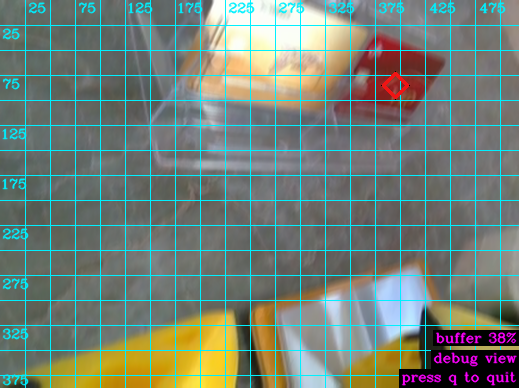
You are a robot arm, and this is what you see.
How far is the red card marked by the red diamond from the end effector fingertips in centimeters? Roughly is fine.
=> Around 23 centimetres
